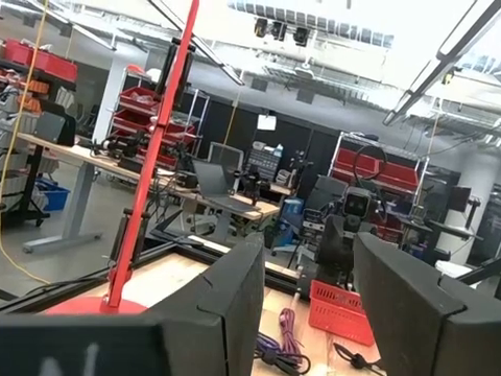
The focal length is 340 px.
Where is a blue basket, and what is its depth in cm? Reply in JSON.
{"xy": [56, 193], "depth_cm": 313.9}
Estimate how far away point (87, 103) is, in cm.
499.5
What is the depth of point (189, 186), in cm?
225.4
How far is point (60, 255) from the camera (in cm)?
255.3
